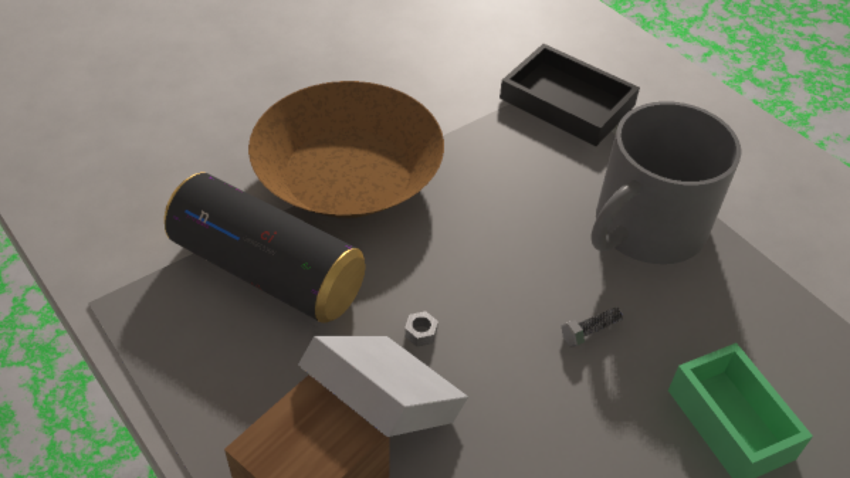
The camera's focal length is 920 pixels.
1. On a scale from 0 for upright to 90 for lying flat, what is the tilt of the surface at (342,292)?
0 deg
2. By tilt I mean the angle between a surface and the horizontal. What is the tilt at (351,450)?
0 deg
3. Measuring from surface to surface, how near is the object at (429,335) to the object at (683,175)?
0.116 meters
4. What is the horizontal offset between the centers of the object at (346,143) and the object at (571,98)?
0.196 meters
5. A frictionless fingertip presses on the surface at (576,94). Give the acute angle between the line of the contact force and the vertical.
0 deg
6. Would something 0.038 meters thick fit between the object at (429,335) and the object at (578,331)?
yes
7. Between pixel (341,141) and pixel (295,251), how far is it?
0.164 meters
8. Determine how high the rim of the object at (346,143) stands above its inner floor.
0.029 meters
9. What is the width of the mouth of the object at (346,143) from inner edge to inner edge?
0.141 meters
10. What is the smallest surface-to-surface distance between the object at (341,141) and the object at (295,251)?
0.011 meters
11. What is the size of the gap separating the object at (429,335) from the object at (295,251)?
0.039 meters
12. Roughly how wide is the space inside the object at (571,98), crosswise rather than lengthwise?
0.054 meters
